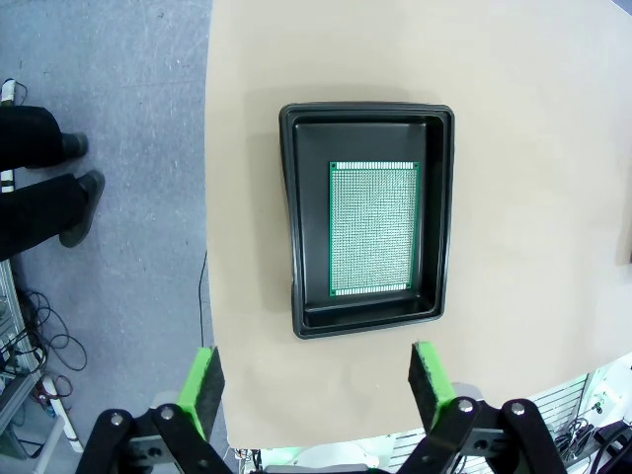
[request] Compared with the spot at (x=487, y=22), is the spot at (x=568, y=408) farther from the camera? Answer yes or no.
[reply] Yes.
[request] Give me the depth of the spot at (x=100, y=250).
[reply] 107.1 cm.
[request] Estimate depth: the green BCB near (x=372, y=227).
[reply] 30.7 cm.
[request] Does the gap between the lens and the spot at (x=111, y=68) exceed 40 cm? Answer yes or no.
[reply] Yes.
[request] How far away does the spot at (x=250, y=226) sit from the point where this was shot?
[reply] 29.0 cm.
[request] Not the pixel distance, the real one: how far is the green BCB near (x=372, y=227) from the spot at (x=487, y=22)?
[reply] 23.6 cm.
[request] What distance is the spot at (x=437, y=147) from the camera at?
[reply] 27.8 cm.
